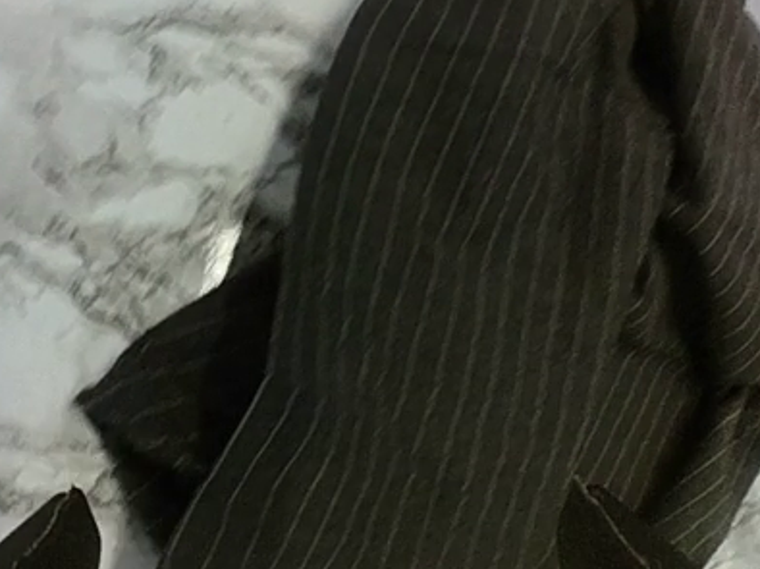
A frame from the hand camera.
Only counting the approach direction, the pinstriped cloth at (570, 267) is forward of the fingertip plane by 160 millimeters.
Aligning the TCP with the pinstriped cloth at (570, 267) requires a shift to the right.
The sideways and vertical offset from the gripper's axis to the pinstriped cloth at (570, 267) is 102 millimeters right and 48 millimeters down.
